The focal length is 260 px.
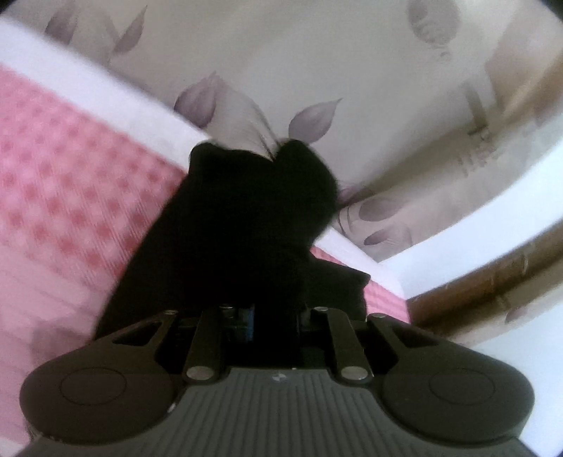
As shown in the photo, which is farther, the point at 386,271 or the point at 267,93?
the point at 386,271

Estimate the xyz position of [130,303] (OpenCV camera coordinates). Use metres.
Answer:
(-0.107, 0.051, 0.165)

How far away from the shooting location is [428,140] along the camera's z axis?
1.093ft

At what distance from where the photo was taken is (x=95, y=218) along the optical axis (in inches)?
7.01

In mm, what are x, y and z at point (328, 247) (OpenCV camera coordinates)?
(87, 23, 436)

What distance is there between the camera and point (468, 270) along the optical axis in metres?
0.707

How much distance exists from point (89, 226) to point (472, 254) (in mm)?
867

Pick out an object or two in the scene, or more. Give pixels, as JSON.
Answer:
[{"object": "black garment", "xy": [246, 229]}]

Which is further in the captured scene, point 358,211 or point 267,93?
point 358,211

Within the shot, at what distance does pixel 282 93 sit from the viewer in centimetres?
29.3

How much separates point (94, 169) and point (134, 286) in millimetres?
116

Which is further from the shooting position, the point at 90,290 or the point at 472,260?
the point at 472,260

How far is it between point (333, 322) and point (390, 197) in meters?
0.357

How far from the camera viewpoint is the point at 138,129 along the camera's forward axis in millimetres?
244

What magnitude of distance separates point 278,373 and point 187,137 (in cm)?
30.4

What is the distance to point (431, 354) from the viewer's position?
0.061 m

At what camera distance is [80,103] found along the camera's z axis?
0.192m

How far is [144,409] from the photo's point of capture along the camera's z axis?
0.138 feet
